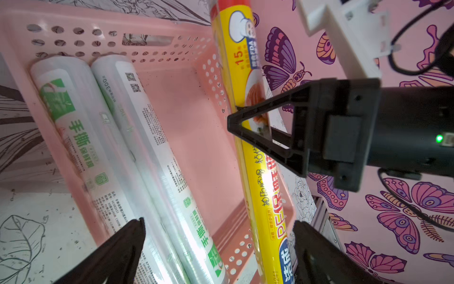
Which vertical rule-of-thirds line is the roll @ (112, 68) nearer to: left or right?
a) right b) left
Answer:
b
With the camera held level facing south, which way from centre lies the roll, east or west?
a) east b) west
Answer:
a
